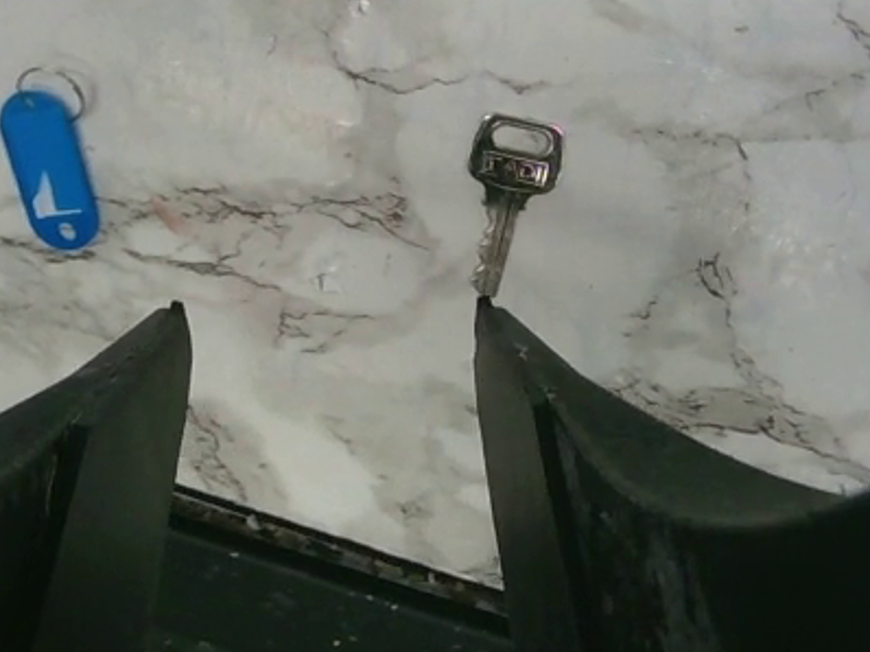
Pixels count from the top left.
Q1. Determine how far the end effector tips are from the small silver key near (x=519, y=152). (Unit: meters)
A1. Roughly 0.101 m.

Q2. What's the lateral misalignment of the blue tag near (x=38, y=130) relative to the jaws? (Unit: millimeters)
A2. 87 mm left.

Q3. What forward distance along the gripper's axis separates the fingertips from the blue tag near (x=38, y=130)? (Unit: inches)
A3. Roughly 3.8 in.

